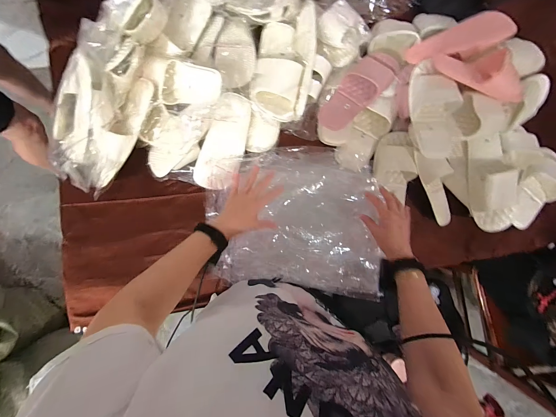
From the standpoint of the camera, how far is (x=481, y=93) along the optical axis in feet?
1.767

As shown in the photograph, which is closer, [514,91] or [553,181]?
[514,91]

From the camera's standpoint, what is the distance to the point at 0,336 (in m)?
0.942

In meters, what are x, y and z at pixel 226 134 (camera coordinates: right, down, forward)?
(-0.123, -0.175, 0.587)

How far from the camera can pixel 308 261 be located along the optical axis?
59.4cm

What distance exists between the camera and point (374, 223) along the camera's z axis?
1.735 feet

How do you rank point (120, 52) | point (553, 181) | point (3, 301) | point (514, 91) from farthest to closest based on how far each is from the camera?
point (3, 301), point (553, 181), point (514, 91), point (120, 52)

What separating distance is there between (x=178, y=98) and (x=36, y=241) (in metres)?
1.378

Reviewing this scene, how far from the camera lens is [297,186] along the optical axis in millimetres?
630

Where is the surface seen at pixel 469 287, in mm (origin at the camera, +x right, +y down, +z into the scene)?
(827, 343, 1072)

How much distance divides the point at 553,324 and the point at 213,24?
1317mm

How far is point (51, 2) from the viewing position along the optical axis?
690 millimetres

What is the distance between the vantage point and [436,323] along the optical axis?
405 millimetres

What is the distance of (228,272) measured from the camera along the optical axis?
0.574 m

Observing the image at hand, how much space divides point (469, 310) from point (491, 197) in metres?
0.782

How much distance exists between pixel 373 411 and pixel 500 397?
181.5cm

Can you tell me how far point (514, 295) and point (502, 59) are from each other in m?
0.797

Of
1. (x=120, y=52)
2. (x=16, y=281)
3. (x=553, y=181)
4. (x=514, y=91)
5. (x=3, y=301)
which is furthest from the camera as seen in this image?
(x=16, y=281)

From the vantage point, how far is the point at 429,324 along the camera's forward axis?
0.408 metres

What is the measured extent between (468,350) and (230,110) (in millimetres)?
1328

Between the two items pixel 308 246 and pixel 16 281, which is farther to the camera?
pixel 16 281

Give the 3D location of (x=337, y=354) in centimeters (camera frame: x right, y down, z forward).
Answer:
(6.8, 16.8, 28.6)
